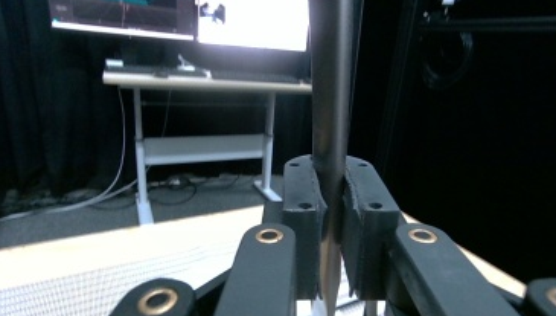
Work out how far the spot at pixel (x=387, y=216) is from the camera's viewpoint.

0.08 meters

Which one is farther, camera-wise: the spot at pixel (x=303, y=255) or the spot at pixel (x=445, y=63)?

The spot at pixel (x=445, y=63)

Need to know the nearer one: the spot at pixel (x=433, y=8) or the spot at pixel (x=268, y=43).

The spot at pixel (x=433, y=8)

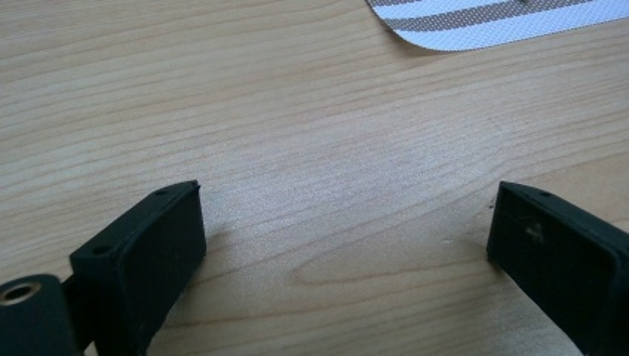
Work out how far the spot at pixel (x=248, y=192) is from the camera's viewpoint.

0.11 meters

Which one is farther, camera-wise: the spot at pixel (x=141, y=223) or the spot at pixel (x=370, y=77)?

The spot at pixel (x=370, y=77)

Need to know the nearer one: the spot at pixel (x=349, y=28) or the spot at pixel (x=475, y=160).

The spot at pixel (x=475, y=160)

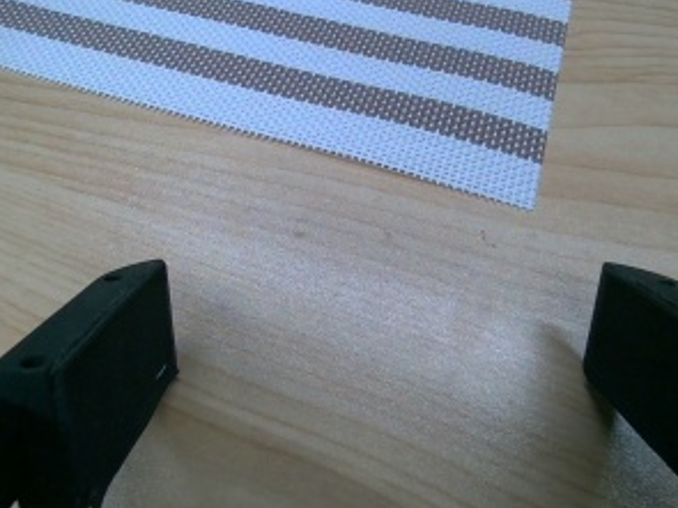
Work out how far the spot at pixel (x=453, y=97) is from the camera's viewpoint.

0.14 meters

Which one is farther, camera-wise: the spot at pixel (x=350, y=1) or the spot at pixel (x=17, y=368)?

The spot at pixel (x=350, y=1)

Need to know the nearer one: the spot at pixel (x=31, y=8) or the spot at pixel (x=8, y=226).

The spot at pixel (x=8, y=226)

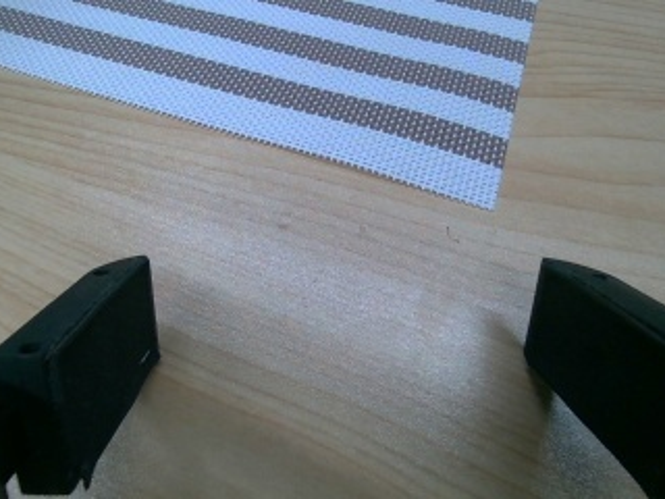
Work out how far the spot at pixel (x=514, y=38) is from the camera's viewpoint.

0.16 meters

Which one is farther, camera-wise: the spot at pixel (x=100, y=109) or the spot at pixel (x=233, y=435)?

The spot at pixel (x=100, y=109)

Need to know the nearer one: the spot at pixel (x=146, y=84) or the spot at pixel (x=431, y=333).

The spot at pixel (x=431, y=333)

